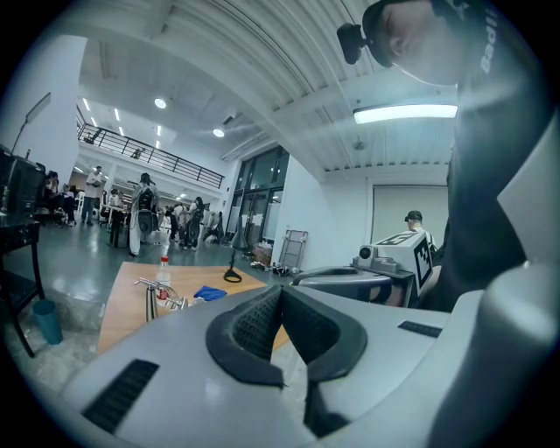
### Camera-to-point x=222, y=294 range? Answer in a sentence.
Point x=222, y=294 sits about 0.68 meters away.

### Camera-to-point x=227, y=208 range? Answer in a sentence.
Point x=227, y=208 sits about 5.66 meters away.

### Camera-to-point x=172, y=155 range? Answer in a sentence.
Point x=172, y=155 sits about 4.19 meters away.

### Camera-to-point x=394, y=228 range? Answer in a sentence.
Point x=394, y=228 sits about 2.16 meters away.

### Camera-to-point x=234, y=189 range? Answer in a sentence.
Point x=234, y=189 sits about 5.87 meters away.

